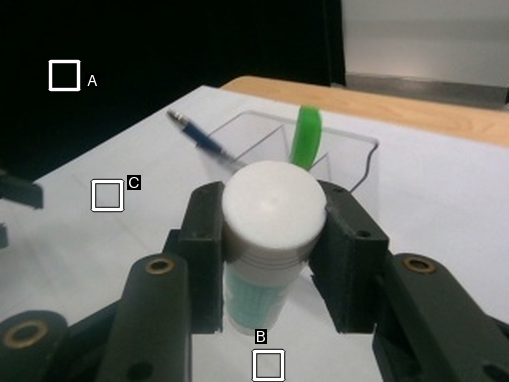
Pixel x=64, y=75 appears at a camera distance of 99.1 centimeters.
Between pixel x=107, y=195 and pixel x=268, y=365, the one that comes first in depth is pixel x=268, y=365.
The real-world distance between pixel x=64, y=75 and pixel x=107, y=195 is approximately 74.8 centimeters.
